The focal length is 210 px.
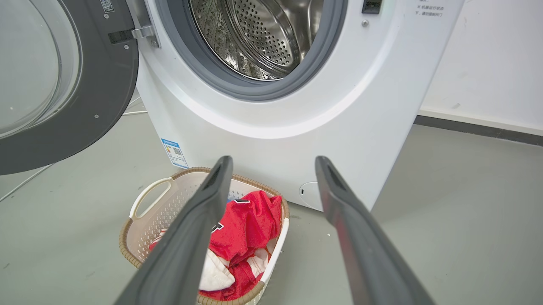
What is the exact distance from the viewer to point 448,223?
53.7cm

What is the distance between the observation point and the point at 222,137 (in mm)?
516

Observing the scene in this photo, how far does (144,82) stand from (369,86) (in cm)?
49.8

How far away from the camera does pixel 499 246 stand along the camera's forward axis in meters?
0.478

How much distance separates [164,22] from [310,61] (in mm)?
300

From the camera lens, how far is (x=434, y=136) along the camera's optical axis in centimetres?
82.3

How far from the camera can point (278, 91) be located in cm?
39.7

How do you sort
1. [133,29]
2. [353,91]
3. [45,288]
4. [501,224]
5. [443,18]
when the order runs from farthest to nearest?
[501,224], [45,288], [133,29], [353,91], [443,18]

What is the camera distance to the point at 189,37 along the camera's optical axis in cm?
43.0

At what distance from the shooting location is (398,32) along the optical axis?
0.258 m

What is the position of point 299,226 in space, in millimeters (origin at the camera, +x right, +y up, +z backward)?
(79, -201, -556)

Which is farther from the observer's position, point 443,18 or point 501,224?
point 501,224

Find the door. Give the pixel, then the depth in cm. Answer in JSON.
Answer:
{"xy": [105, 84], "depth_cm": 40.8}

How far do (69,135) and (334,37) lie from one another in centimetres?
53.7

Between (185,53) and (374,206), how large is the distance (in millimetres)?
612

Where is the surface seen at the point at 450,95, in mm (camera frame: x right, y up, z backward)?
(692, 212, -779)

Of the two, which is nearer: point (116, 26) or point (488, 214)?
point (116, 26)

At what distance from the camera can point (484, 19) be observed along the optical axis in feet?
2.016
